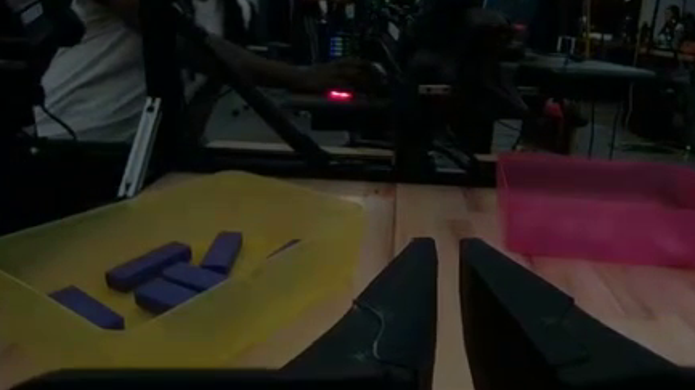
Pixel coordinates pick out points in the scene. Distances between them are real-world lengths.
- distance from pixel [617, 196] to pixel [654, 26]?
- roughly 477.9 centimeters
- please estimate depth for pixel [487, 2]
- roughly 131.2 centimeters
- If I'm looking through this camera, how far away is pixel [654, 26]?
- roughly 449.2 centimeters
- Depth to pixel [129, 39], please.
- roughly 97.8 centimeters
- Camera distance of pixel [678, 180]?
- roughly 64.1 centimeters
